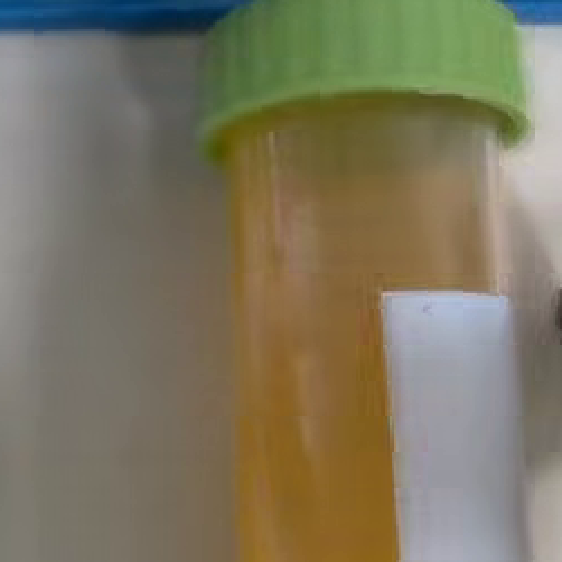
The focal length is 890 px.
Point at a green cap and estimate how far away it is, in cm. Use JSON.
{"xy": [368, 34], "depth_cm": 8.5}
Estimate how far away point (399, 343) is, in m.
0.084
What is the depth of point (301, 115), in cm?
8.8
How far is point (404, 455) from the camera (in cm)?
8.2
